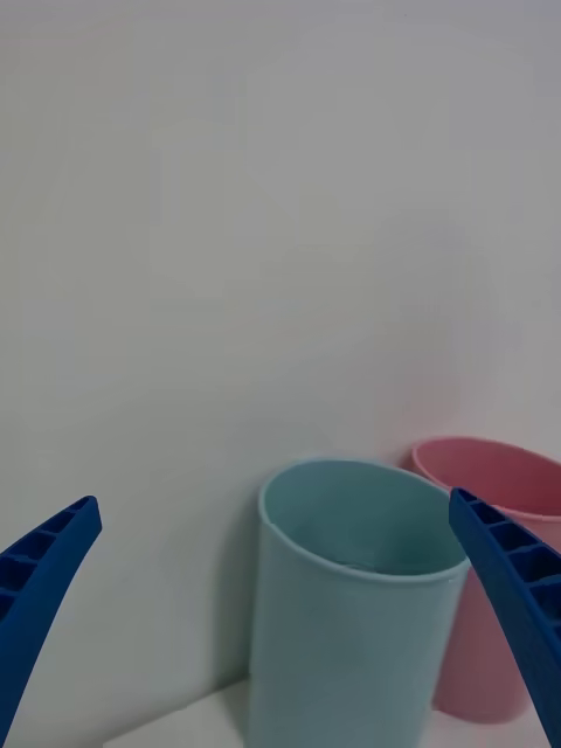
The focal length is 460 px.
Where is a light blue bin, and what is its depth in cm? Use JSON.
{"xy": [352, 631], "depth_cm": 28.8}
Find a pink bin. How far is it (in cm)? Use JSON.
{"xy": [484, 468], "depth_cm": 51.3}
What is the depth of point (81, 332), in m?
0.295
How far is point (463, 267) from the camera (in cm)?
46.1
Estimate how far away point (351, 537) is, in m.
0.437
